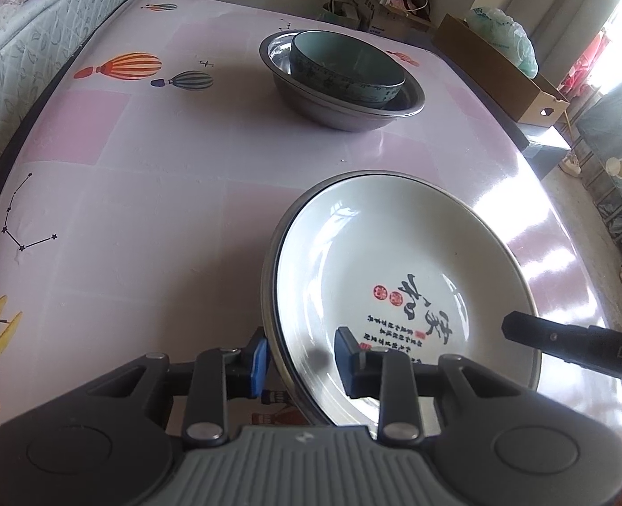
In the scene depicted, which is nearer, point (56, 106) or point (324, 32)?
point (56, 106)

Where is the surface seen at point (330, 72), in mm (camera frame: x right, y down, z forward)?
(17, -147, 243)

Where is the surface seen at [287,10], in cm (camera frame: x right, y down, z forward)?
(-11.4, -126.1, 139.1)

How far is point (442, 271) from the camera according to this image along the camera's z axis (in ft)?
0.69

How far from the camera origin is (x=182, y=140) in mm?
234

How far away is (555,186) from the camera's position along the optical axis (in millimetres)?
1454

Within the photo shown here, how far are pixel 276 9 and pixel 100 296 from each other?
177.7 centimetres

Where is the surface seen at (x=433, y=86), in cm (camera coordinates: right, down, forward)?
(18.3, -24.9, 42.9)

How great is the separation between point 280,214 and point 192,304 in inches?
3.39

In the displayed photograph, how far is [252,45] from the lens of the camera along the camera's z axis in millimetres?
350

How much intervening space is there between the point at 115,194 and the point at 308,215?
0.13 meters

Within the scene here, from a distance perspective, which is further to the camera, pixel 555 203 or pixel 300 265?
pixel 555 203

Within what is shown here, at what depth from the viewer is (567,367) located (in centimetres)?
23.0

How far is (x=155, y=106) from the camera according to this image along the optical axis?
247 millimetres

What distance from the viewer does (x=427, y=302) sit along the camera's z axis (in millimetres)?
199

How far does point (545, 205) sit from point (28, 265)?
53.3 centimetres

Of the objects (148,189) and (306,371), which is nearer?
(306,371)

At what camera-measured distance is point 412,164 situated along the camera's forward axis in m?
0.30

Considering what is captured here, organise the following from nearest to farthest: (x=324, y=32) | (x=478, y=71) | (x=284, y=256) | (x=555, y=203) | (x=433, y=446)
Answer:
(x=433, y=446)
(x=284, y=256)
(x=324, y=32)
(x=478, y=71)
(x=555, y=203)

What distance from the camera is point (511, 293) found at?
7.72 inches

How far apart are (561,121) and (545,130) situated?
4.953 feet

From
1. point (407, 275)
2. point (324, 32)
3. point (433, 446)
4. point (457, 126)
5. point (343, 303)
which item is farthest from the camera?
point (457, 126)

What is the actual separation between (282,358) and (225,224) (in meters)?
0.11
